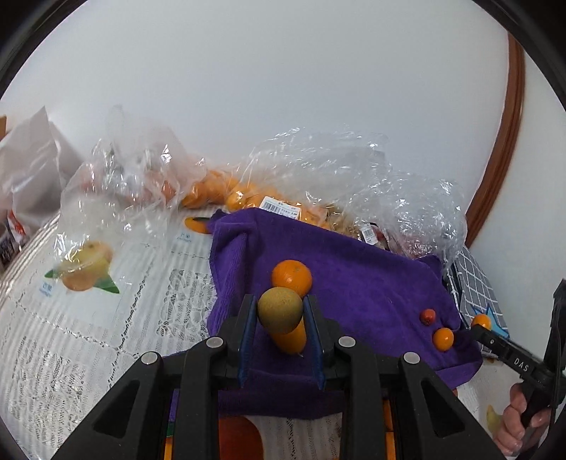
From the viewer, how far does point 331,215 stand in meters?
0.35

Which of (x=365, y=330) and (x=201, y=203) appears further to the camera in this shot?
(x=201, y=203)

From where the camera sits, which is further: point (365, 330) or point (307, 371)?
point (365, 330)

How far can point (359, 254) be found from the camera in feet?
0.99

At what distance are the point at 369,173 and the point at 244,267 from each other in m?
0.31

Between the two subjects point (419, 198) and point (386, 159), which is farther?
point (386, 159)

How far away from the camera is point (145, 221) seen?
213 mm

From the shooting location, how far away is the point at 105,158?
0.17m

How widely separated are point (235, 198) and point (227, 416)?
275mm

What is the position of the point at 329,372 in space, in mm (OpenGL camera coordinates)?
(18, -46, -68)

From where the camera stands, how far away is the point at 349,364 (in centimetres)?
6.8

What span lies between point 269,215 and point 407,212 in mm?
280

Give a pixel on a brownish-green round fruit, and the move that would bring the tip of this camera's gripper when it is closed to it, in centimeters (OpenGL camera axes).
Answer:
[280, 310], offset (0.1, 0.2, 2.2)

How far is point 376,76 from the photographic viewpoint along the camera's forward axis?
11.78 inches

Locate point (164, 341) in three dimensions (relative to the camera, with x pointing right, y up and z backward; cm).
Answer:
(-8.5, -7.1, -13.3)

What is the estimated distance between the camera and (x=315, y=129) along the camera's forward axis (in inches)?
12.06

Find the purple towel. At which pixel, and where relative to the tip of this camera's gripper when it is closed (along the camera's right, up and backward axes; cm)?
[354,280], offset (9.9, -1.1, -14.4)

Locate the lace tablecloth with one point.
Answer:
(88, 318)

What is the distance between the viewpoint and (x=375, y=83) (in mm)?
308

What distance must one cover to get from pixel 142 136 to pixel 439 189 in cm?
43.3
